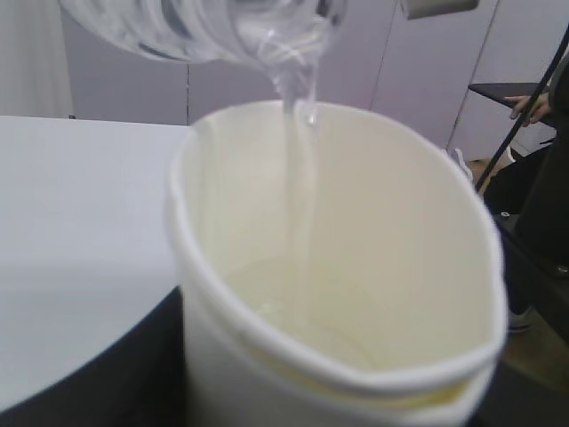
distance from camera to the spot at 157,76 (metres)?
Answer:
1.457 metres.
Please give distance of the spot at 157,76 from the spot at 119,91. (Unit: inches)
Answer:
5.2 inches.
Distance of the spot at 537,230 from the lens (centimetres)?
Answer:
33.2 centimetres.
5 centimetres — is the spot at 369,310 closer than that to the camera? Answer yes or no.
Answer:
No.
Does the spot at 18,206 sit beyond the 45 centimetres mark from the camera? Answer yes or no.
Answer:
No.
